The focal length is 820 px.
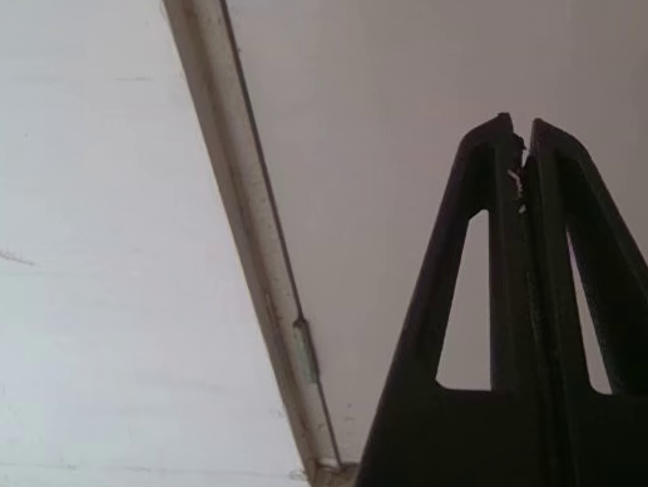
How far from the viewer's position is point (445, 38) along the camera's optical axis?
61.1 centimetres

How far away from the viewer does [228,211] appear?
75.0 centimetres

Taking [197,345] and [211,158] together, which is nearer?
[211,158]

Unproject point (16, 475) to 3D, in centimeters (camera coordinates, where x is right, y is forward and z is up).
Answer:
(-39.5, 116.6, -30.1)

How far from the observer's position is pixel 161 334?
2.929 ft

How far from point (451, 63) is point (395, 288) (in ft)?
0.889

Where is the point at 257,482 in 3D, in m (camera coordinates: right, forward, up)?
(-0.079, 1.092, -0.303)

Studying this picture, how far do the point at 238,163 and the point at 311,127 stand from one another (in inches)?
3.24

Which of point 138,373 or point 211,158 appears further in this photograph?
point 138,373

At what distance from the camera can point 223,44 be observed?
65.3cm

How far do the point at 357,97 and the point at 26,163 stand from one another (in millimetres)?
295

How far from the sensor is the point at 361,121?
0.684 metres

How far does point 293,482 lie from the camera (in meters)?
1.080

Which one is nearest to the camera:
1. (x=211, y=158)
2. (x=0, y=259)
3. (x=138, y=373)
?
(x=211, y=158)

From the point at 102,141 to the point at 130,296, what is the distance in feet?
0.656

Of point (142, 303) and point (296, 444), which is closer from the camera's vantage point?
point (142, 303)

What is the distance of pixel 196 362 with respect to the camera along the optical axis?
91.8 cm

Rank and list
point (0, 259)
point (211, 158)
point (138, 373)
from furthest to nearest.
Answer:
point (138, 373)
point (0, 259)
point (211, 158)

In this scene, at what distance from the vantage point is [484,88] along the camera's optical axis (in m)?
0.638

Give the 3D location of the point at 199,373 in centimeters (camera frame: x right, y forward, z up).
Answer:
(-13.0, 93.2, -13.9)

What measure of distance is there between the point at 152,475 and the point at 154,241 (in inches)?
17.47

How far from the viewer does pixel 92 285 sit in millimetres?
851

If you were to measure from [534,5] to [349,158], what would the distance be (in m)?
0.216
